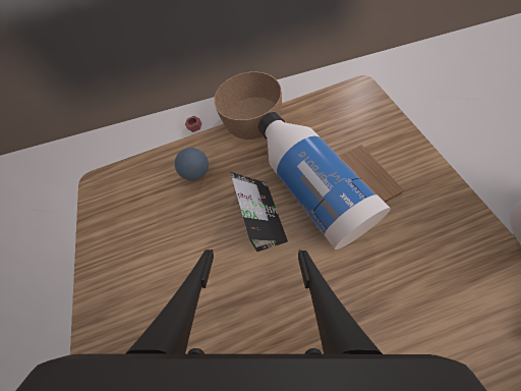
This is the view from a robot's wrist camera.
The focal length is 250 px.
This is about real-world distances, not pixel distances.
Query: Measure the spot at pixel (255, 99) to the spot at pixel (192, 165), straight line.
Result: Around 149mm
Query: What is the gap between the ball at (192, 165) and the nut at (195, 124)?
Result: Around 52mm
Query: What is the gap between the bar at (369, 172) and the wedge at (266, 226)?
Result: Around 89mm
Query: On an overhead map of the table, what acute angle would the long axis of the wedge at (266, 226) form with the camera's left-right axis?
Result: Around 74°
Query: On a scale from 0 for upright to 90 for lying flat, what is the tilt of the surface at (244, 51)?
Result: Around 0°
